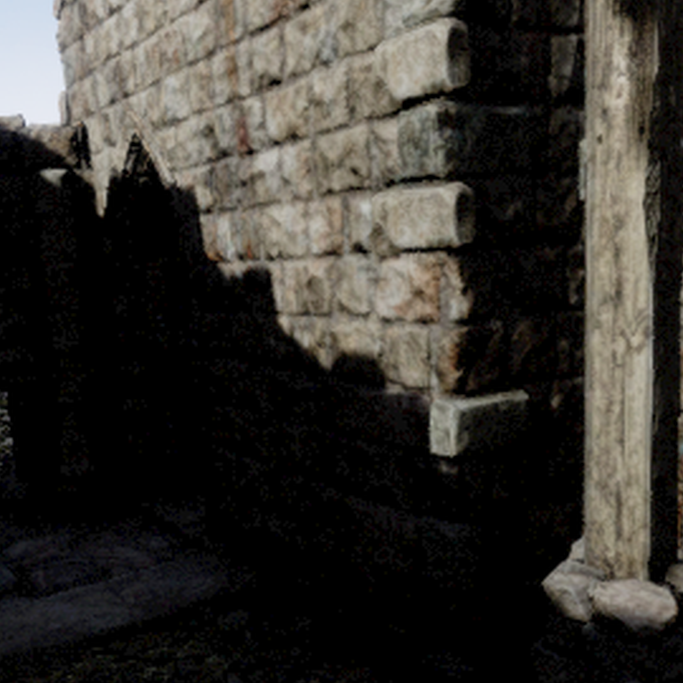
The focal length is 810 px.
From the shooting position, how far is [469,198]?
486cm

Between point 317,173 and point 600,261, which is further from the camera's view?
point 317,173

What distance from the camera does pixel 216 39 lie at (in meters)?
6.55

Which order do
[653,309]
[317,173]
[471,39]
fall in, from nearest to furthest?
[653,309] → [471,39] → [317,173]

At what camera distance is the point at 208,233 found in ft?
22.9

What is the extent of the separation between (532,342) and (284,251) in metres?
1.88

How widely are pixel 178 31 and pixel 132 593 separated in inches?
190

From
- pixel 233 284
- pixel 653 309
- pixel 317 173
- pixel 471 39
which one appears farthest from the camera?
pixel 233 284

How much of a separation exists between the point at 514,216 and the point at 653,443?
1.79m

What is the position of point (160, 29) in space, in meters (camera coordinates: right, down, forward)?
(-1.67, -2.79, 7.24)

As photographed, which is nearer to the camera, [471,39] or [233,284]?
[471,39]

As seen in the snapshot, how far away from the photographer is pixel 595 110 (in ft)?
12.7

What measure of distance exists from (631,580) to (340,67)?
11.4ft

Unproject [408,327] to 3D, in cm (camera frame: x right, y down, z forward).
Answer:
(35, -7, 522)

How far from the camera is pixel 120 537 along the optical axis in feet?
25.9

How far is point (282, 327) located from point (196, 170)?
177 centimetres

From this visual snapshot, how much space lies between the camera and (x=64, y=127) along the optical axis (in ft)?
28.5

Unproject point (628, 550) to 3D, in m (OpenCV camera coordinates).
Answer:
(1.23, 0.96, 3.99)

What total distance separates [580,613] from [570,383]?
1.91m

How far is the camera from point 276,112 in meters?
6.03

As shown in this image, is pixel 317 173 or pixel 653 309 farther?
pixel 317 173

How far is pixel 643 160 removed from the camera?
3.77 meters

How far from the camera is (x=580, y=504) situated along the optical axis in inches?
228
